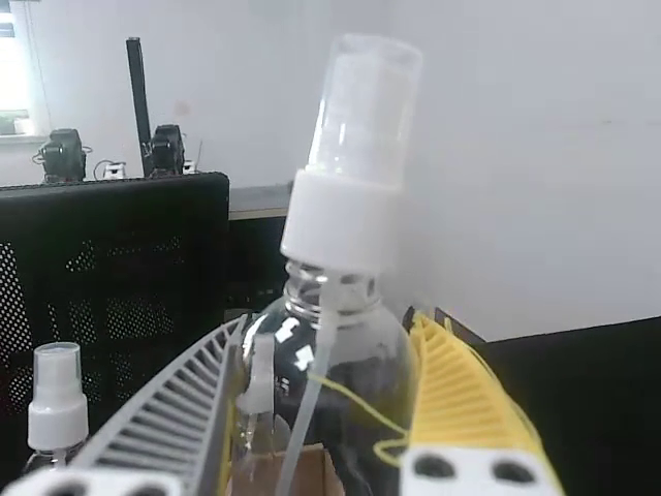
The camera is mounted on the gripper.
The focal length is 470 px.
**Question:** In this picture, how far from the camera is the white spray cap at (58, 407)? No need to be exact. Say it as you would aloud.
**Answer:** one hundred ninety-two millimetres

